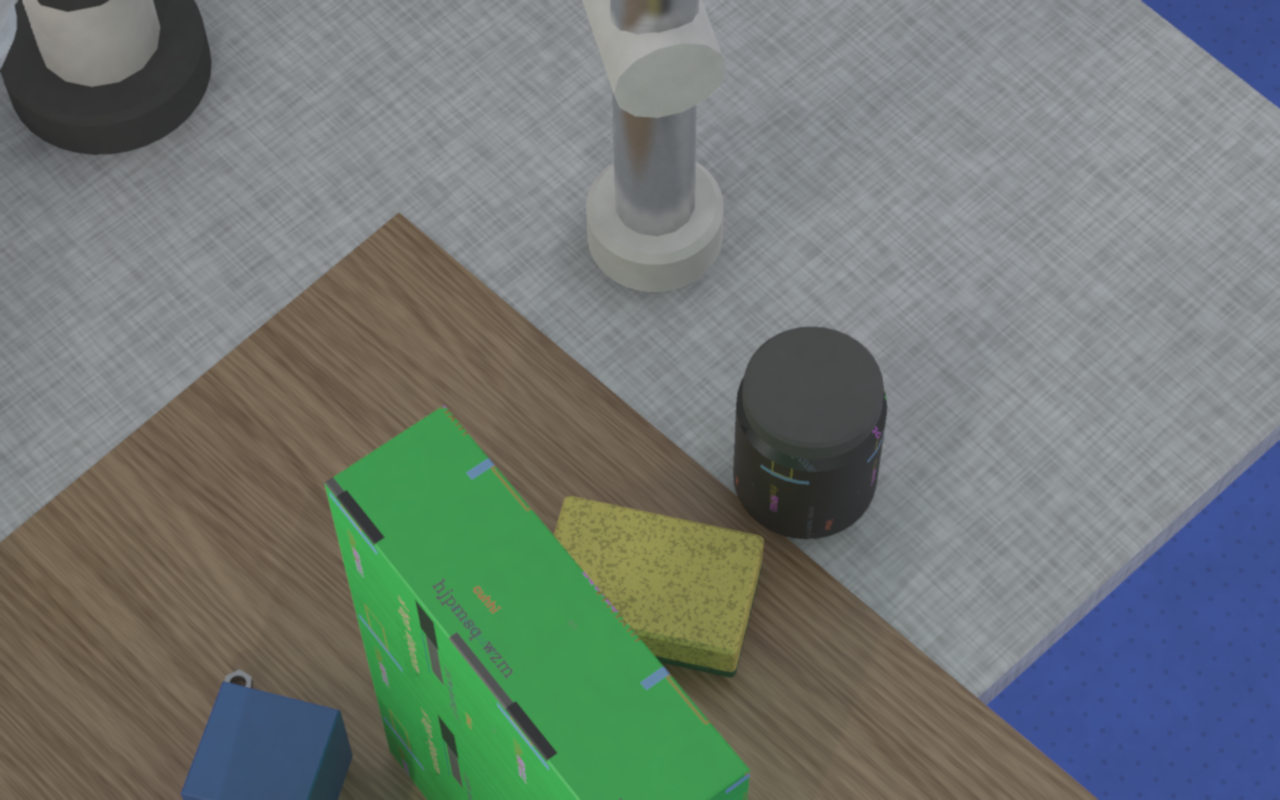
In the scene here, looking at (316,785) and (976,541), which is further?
(976,541)

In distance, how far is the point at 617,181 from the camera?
135.8 cm

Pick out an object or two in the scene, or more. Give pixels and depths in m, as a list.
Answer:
- jar (809, 432): 1.248 m

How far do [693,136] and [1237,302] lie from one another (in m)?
0.31

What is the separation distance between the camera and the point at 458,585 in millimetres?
1010

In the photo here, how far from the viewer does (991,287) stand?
1.40 metres

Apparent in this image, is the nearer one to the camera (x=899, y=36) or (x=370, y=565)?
(x=370, y=565)

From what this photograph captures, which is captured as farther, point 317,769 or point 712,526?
point 712,526

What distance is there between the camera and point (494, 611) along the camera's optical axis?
3.294ft

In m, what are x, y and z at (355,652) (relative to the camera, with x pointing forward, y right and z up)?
(1.301, -0.140, -0.125)

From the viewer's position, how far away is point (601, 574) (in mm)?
1287

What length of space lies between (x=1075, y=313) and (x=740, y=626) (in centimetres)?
26.8

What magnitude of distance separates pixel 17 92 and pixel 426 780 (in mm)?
465

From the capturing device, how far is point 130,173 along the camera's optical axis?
1445 millimetres

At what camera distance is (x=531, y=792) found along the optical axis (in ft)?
3.39

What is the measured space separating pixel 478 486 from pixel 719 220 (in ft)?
1.29

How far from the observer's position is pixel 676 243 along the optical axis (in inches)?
54.22

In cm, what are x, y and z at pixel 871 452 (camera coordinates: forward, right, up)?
(127.1, 11.2, -2.5)
